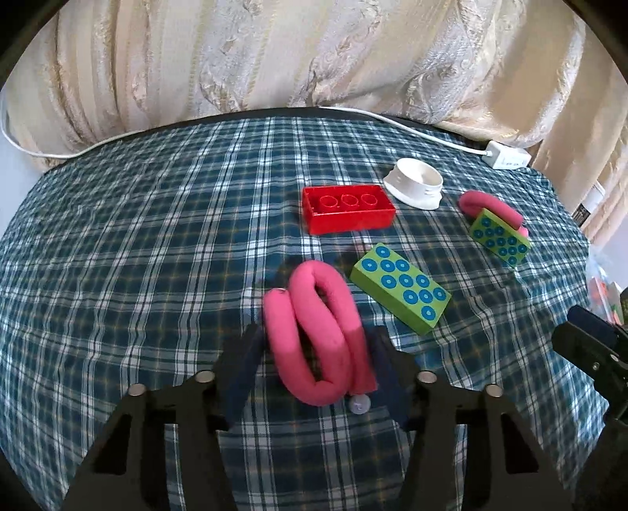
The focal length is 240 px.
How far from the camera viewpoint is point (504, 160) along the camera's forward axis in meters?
0.302

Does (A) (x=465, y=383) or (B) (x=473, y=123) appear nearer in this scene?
(A) (x=465, y=383)

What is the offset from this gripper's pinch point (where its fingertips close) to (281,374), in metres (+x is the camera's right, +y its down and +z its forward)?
(-0.015, 0.015, -0.028)

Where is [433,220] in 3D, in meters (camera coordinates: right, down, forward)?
(0.108, -0.042, 0.201)

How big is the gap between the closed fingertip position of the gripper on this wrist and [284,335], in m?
0.026

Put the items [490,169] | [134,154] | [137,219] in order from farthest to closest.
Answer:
1. [490,169]
2. [134,154]
3. [137,219]

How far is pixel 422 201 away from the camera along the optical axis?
207mm

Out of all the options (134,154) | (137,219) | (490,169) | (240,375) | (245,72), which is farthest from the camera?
(490,169)

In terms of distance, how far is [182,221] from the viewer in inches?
6.85

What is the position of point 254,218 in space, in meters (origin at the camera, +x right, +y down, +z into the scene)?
(-0.047, -0.037, 0.180)

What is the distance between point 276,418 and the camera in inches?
3.99

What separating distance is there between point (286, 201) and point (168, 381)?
0.516ft

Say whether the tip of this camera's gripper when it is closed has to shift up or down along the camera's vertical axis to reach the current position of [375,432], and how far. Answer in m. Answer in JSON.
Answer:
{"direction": "down", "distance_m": 0.050}

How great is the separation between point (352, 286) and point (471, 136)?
1.302ft

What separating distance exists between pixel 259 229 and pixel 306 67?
0.287 meters

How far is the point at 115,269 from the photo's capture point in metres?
0.141

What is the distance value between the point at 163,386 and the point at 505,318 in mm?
235

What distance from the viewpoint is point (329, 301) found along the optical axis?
0.420ft

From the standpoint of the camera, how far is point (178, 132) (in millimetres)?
282

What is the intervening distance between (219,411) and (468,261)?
20.1 centimetres

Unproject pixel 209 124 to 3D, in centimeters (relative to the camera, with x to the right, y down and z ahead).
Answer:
(-16.1, -21.7, 29.7)

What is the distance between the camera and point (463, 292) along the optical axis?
0.511 ft

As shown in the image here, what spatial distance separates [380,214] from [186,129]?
322mm

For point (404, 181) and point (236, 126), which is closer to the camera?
point (404, 181)

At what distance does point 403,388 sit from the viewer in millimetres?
71

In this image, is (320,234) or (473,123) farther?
(473,123)

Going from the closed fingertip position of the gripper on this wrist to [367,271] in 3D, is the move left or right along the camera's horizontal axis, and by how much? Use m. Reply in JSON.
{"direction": "right", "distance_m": 0.031}
